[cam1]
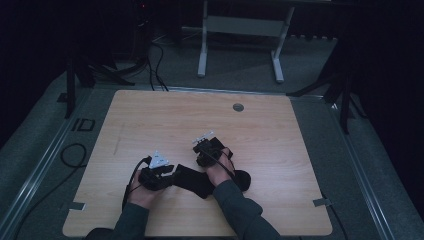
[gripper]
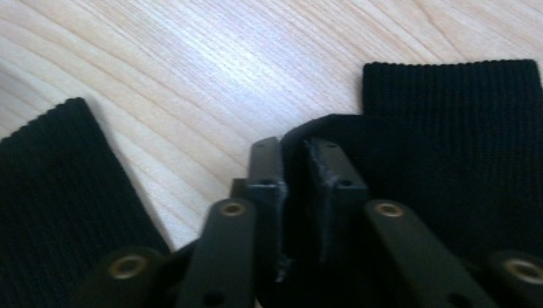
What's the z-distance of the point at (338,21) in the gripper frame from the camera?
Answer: 5.1 inches
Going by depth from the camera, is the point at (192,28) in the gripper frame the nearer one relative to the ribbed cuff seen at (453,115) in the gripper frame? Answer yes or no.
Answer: no
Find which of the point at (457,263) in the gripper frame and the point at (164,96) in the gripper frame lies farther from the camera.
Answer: the point at (164,96) in the gripper frame
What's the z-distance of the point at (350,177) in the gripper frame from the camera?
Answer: 3.0 inches
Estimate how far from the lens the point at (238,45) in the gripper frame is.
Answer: 4.8 inches
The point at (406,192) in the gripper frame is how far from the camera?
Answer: 3.7 inches
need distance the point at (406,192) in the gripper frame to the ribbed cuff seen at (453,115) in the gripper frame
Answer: 1.2 inches
